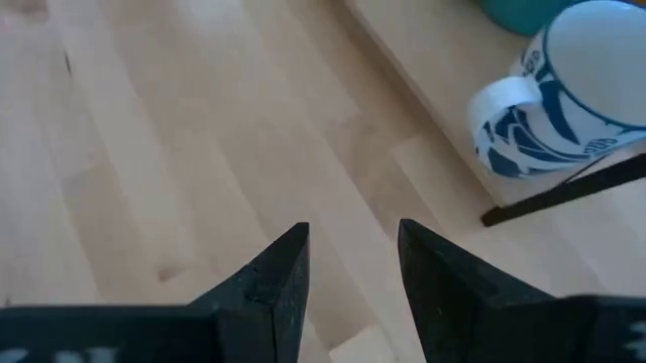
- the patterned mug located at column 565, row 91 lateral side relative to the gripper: Right.
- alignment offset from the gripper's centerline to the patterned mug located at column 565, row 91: Right by 11.5 centimeters; up by 4.1 centimeters.
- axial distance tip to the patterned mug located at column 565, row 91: 7.8 centimeters.
